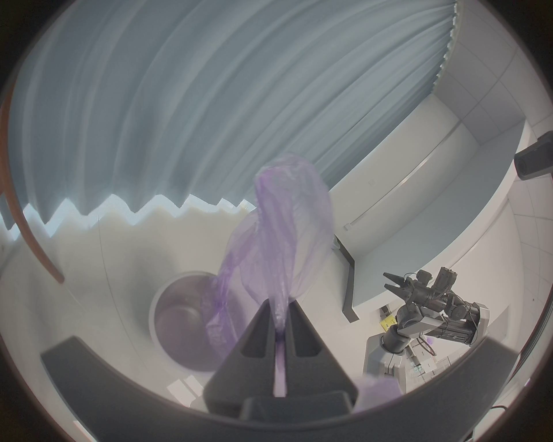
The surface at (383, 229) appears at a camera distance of 1.82 m.
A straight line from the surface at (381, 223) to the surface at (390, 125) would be 1.31 m long.
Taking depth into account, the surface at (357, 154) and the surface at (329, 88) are 1.29 m apart.
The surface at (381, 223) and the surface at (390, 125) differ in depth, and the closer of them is the surface at (390, 125).
